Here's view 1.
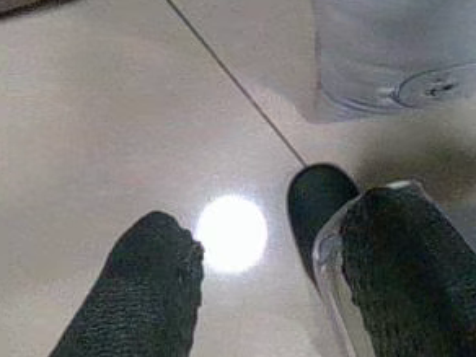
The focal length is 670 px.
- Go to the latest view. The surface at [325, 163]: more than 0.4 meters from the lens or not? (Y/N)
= Y
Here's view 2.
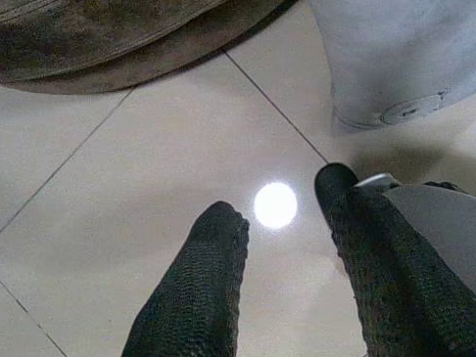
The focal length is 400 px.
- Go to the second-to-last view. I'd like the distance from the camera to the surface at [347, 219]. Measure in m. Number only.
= 0.106
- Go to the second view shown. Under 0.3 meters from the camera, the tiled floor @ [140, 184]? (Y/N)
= N
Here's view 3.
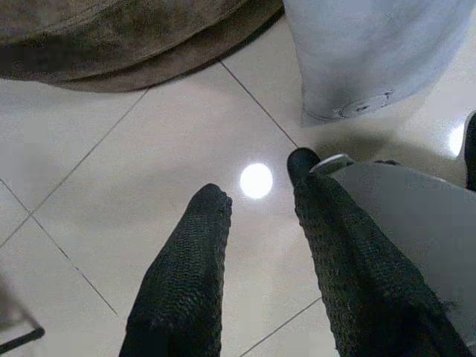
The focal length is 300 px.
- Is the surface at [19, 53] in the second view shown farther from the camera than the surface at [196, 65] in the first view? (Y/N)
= N
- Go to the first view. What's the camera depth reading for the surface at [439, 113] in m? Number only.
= 0.606
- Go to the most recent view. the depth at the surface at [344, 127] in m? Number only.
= 0.591
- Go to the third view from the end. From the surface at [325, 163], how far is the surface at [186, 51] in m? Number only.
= 0.166
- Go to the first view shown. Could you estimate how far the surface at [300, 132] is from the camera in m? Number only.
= 0.611
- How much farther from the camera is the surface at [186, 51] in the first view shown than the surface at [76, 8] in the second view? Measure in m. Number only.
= 0.301
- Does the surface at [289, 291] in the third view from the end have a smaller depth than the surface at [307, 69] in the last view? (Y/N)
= N
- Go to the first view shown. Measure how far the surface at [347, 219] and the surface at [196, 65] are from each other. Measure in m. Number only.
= 0.525
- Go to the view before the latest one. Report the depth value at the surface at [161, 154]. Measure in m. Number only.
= 0.649
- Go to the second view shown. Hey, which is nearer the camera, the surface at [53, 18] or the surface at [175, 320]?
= surface at [175, 320]
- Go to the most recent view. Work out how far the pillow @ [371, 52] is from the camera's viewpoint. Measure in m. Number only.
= 0.346
